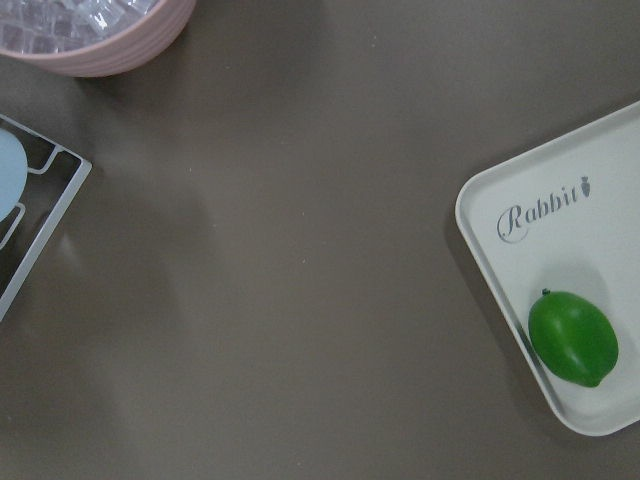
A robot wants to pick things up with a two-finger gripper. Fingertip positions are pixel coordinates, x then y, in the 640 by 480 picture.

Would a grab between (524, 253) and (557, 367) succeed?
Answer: No

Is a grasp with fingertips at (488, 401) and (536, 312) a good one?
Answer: No

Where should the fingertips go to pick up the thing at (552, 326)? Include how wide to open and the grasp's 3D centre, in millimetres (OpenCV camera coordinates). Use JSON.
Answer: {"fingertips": [[555, 394], [566, 279]], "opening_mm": 87, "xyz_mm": [182, 71, 352]}

